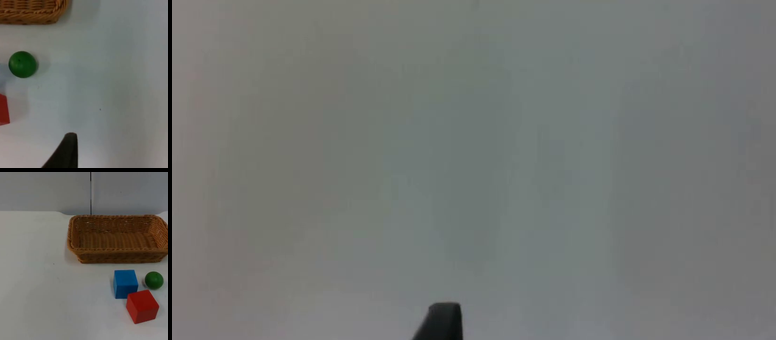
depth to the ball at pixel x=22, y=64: 34 centimetres.
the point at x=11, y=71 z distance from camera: 35 centimetres.
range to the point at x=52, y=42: 39 centimetres.
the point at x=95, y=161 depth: 34 centimetres.
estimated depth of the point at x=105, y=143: 34 centimetres.
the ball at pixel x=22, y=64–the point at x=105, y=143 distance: 18 centimetres.
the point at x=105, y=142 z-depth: 34 centimetres.
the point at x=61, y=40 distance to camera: 39 centimetres.
